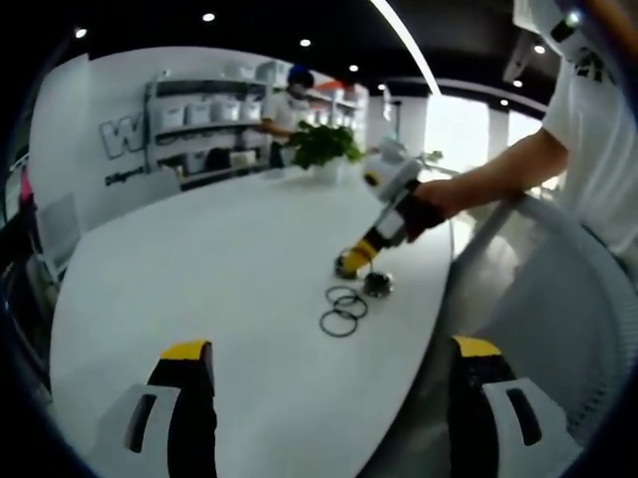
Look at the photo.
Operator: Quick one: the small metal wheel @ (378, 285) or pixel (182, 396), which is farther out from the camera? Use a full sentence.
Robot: In terms of distance to the camera, between pixel (182, 396) and the small metal wheel @ (378, 285) the larger belongs to the small metal wheel @ (378, 285).
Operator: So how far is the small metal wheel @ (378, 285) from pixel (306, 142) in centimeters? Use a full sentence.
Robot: From the small metal wheel @ (378, 285) to pixel (306, 142) it is 78.6cm.
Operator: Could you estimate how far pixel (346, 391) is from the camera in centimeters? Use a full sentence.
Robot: In camera coordinates, pixel (346, 391) has a depth of 16.3cm.
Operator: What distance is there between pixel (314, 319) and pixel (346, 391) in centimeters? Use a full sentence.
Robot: The vector from pixel (314, 319) to pixel (346, 391) has a length of 10.3cm.
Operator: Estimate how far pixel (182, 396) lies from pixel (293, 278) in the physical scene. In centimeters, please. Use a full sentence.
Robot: The direct distance between pixel (293, 278) and pixel (182, 396) works out to 27.3cm.
